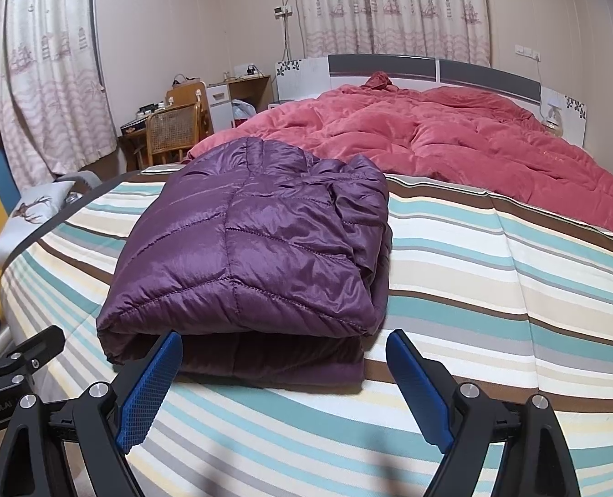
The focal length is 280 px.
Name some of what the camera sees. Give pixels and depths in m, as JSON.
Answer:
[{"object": "folded purple puffer jacket", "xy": [257, 264], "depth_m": 0.155}, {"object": "headboard", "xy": [431, 68], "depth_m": 1.760}, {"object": "rumpled red quilt", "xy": [444, 150], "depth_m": 0.623}, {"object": "striped bedsheet", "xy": [490, 318], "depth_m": 0.207}]

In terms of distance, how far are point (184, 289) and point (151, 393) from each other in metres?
0.08

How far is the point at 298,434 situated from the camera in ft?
0.49

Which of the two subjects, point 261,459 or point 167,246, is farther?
point 167,246

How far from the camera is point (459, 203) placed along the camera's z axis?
384 millimetres

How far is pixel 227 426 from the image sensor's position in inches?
6.01

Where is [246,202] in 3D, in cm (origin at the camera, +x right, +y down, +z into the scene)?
(-4.3, -3.3, 19.6)

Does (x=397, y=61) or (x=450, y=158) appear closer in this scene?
(x=450, y=158)

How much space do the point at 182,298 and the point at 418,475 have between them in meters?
0.18

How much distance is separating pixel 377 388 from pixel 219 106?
89.98 inches

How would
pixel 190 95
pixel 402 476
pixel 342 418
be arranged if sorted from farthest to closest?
pixel 190 95
pixel 342 418
pixel 402 476

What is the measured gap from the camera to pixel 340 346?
0.562ft

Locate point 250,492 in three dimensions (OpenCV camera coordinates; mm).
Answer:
(-29, 141, 114)

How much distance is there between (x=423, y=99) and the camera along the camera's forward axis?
1560mm

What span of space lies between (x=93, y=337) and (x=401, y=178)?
533mm

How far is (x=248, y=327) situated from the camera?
5.88 inches

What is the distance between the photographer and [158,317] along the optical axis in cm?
14.9

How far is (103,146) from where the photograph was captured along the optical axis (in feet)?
4.82
